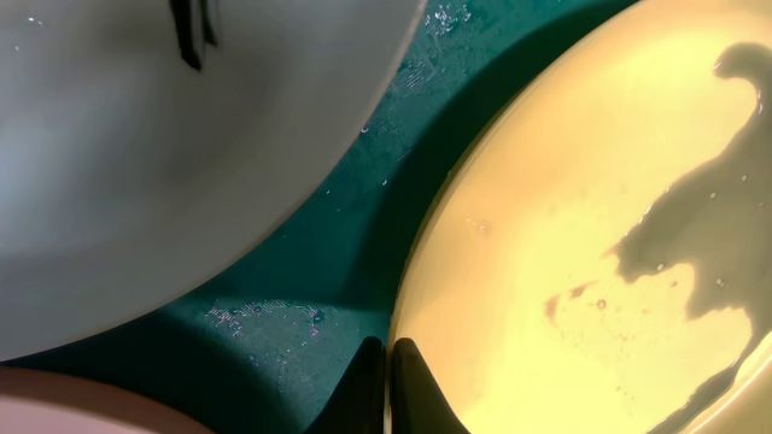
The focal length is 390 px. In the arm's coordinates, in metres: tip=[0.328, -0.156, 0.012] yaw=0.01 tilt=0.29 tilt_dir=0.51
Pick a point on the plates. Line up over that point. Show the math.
Plates: pixel (483, 253)
Where the gripper would land: (370, 320)
Offset right in the picture ≈ 0.031 m
Offset up in the picture ≈ 0.019 m
Picture right, in the arm's axes = (cos(yaw), sin(yaw)) = (cos(0.01), sin(0.01)) = (1.000, 0.010)
Picture up, in the arm's axes = (-sin(yaw), cos(yaw)) = (-0.010, 1.000)
Move = offset right · picture right + offset up · picture up = 0.031 · (1.000, 0.010) + 0.019 · (-0.010, 1.000) = (0.031, 0.019) m
Target = tip + move = (0.328, -0.156) + (0.031, 0.019) = (0.359, -0.137) m
Length of the move = √(0.031² + 0.019²) = 0.036 m
Lined up already (within 0.02 m)? 0.036 ≥ 0.02, so no
